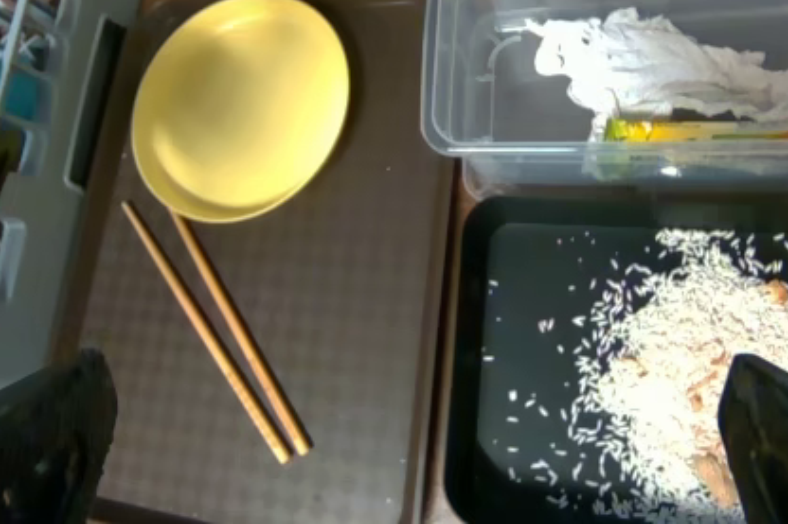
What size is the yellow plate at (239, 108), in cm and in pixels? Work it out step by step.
Physical span ≈ 18.6 cm
Opposite edges: (167, 205), (313, 10)
Span in pixels = √((313 - 167)² + (205 - 10)²) = 244 px
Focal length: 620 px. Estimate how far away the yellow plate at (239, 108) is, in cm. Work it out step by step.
Depth = focal length · physical span / span in pixels = 620 · 18.6 / 244 = 47.3 cm
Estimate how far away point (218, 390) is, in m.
0.427
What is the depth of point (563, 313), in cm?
37.7
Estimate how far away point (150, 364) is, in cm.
44.8
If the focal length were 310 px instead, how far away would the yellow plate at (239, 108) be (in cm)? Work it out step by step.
Depth = focal length · physical span / span in pixels = 310 · 18.6 / 244 = 23.6 cm
